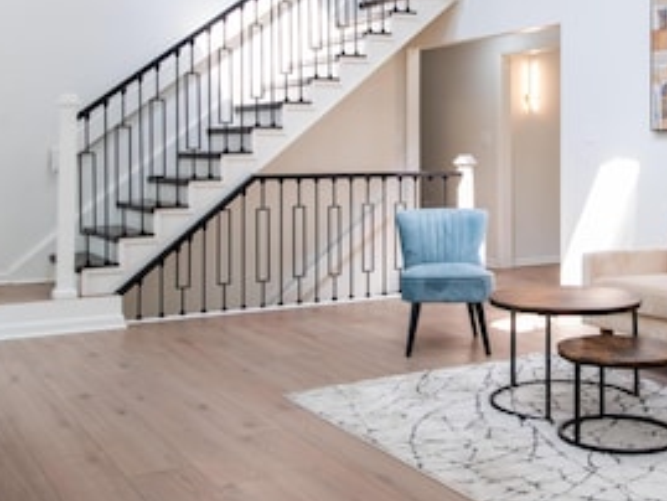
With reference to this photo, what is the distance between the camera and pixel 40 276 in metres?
7.84

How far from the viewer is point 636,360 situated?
3.54 meters

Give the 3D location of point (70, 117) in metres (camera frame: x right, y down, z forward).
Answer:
(-1.79, -0.94, 6.51)

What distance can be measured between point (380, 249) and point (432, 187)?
1.62 metres

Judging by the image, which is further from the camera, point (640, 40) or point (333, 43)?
point (333, 43)

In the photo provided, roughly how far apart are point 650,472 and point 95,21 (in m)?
6.14

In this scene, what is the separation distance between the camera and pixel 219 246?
8307 mm

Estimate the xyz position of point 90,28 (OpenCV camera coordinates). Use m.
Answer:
(-2.02, -1.89, 7.82)

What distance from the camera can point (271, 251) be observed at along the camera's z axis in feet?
29.8

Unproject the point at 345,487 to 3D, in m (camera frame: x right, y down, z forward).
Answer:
(0.06, 0.87, 3.47)

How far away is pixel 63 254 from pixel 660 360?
4436 mm

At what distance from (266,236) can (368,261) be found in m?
1.02

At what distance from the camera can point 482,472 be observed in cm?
351

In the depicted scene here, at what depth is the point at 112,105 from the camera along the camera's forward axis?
7904 mm

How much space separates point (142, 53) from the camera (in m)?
8.01

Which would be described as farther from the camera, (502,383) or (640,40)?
(640,40)

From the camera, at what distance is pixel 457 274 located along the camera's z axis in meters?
5.52

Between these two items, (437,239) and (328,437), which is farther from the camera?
(437,239)

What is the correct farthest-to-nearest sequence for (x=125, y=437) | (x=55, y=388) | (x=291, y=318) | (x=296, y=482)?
(x=291, y=318) > (x=55, y=388) > (x=125, y=437) > (x=296, y=482)

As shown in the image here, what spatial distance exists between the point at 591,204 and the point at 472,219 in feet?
3.80

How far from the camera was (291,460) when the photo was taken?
379 centimetres

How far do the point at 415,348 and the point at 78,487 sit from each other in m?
2.54

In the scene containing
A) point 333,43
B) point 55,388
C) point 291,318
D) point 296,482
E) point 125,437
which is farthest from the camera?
point 333,43
